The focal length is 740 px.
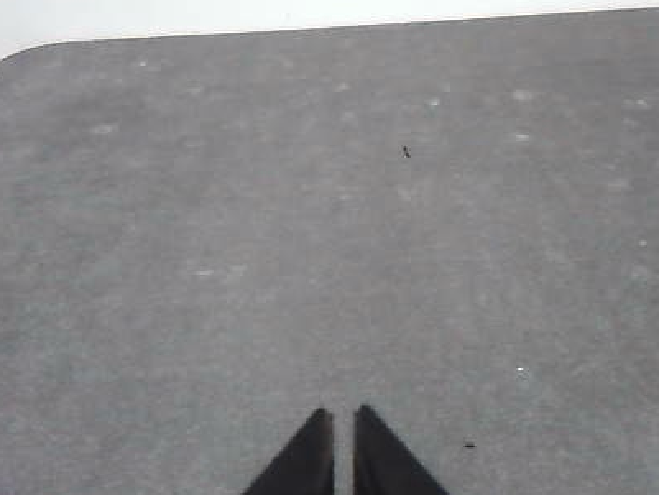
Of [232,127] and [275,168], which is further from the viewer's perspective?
[232,127]

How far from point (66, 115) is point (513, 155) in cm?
32.7

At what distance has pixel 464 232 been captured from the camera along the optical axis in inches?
15.39

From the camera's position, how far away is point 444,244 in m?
0.383

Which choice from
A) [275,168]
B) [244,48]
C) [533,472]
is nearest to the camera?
[533,472]

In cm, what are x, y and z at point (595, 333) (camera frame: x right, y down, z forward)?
(11.4, 3.7, 31.7)

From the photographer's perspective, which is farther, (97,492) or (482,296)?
(482,296)

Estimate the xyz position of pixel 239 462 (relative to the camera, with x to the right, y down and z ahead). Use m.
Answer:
(-0.033, 0.078, 0.271)

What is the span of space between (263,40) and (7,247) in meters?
0.357

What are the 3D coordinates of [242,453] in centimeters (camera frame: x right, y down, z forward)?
(-3.2, 7.6, 27.5)

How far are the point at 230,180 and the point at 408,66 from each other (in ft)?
0.725

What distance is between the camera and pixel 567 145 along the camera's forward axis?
47.0cm

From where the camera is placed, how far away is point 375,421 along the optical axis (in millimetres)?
115

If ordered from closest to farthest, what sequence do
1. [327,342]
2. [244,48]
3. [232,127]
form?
[327,342], [232,127], [244,48]

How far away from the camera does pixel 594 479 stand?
25.3cm

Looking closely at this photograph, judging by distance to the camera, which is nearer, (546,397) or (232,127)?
(546,397)

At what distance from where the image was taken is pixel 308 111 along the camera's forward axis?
54.2cm

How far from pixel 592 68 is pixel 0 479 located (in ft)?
1.631

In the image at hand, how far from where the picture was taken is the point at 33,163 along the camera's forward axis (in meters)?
0.493

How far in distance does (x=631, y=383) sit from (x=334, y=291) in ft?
0.447

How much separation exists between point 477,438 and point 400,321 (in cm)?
7.4

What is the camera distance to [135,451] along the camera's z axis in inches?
10.99

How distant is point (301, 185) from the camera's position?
0.446 m
